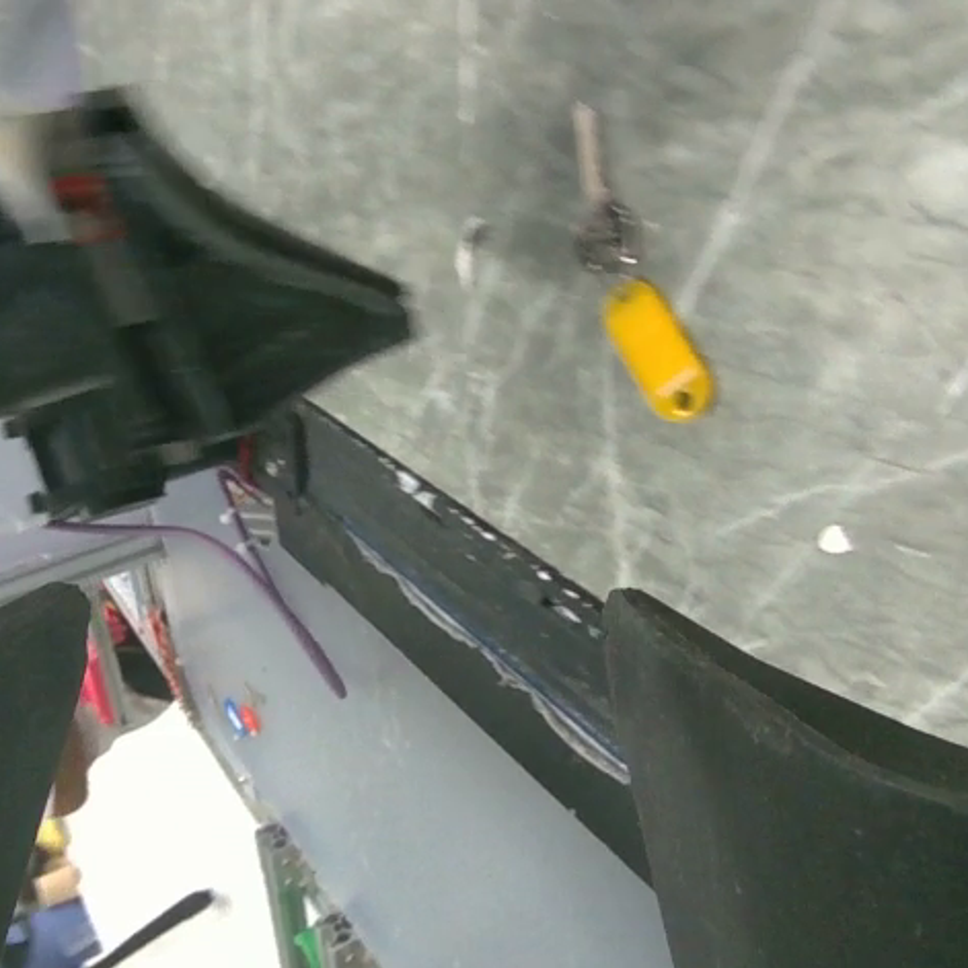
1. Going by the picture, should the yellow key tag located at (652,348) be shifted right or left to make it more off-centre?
right
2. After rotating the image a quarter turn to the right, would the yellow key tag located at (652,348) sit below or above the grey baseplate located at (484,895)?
below
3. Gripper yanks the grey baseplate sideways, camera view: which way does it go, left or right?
left
